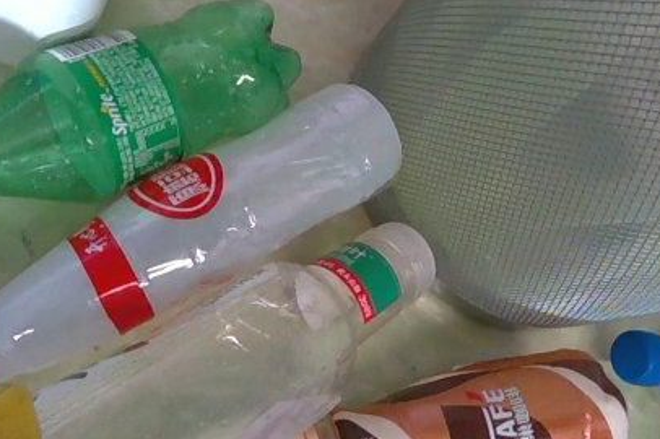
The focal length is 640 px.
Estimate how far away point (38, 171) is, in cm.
23.1
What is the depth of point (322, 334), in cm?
24.1
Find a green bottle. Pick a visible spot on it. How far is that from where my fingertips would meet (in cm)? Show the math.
Where the fingertips would meet: pixel (353, 379), depth ≈ 9.5 cm
Green bottle: pixel (137, 101), depth ≈ 24.0 cm
Forward = object depth - fingertip depth = 24.0 - 9.5 = 14.5 cm
Right of the fingertips ≈ -8.0 cm
Down from the fingertips ≈ -5.9 cm
Total distance = √(forward² + right² + down²) = √(14.5² + (-8.0)² + (-5.9)²) = 17.6 cm
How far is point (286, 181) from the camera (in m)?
0.26
